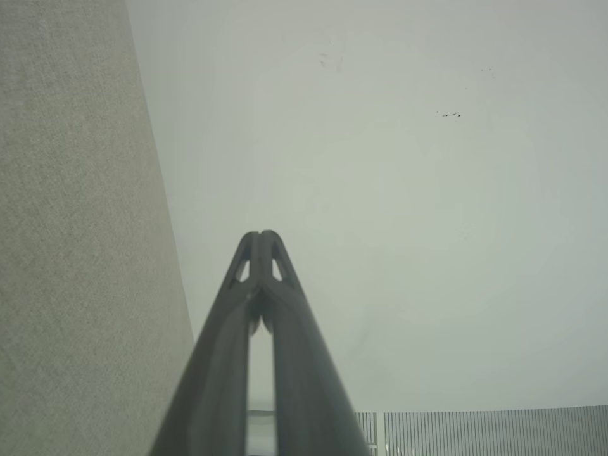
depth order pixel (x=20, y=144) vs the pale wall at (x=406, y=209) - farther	pale wall at (x=406, y=209)
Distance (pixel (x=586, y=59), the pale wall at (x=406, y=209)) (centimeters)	41.7
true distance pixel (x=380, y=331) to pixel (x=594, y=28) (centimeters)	82.7
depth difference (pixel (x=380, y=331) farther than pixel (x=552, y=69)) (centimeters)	38.2
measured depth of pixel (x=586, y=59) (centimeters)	57.3
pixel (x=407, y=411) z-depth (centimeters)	107.0
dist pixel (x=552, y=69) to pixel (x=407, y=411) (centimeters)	103.1
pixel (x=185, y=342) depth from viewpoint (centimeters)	46.9
